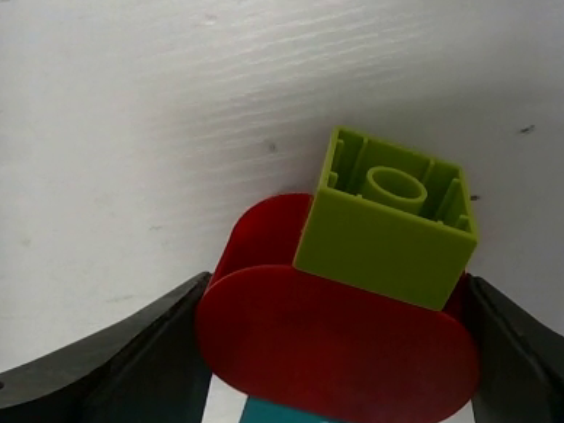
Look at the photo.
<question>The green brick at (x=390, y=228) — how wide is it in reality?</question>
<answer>Maybe 3.1 centimeters.</answer>
